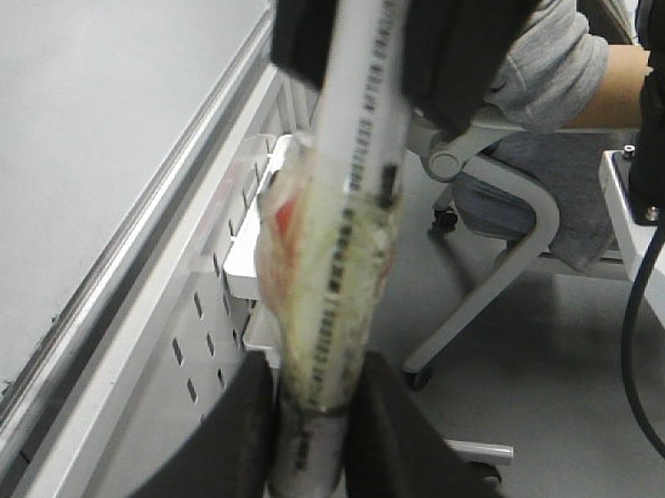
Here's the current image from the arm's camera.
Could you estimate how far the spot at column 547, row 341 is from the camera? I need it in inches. Around 52.7 in
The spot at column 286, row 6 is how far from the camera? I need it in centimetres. Around 9.0 cm
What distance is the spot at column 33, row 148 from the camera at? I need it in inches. Around 8.9 in
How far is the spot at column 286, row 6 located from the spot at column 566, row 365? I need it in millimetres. Around 1327 mm
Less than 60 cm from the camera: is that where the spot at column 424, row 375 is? No
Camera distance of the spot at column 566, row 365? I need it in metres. Around 1.289 m
